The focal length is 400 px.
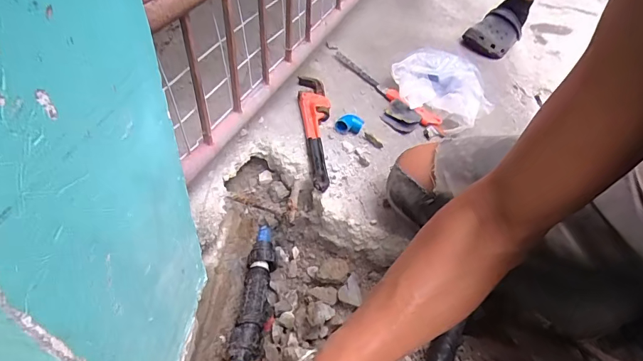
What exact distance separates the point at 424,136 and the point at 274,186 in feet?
1.042

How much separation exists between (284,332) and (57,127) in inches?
18.02

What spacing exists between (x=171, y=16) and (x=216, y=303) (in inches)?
14.54

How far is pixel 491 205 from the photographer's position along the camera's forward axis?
1.147 feet

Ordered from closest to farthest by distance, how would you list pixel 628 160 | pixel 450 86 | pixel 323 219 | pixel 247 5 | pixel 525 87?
pixel 628 160
pixel 247 5
pixel 323 219
pixel 450 86
pixel 525 87

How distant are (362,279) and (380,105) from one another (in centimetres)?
35.2

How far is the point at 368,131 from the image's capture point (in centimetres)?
73.4

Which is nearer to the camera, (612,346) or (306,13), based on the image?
(612,346)

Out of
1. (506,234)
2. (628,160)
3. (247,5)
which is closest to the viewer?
(628,160)

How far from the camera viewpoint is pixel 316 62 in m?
0.832

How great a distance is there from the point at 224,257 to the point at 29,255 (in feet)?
1.361

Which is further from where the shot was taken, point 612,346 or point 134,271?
point 612,346

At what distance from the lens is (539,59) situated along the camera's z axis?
1151 mm

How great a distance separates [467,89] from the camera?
0.791 meters

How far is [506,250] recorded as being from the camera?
35.8 centimetres

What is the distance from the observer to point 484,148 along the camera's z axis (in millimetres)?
520

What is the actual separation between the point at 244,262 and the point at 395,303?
1.058 feet

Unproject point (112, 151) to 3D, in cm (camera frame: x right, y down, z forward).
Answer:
(-12.1, -1.7, 23.4)

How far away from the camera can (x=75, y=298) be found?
0.703 ft

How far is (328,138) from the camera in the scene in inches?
27.41

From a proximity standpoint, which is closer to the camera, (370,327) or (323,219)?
(370,327)

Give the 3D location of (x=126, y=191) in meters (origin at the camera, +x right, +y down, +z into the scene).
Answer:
(-0.122, 0.007, 0.254)

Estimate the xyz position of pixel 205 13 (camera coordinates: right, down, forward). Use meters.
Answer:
(-0.125, -0.180, 0.437)
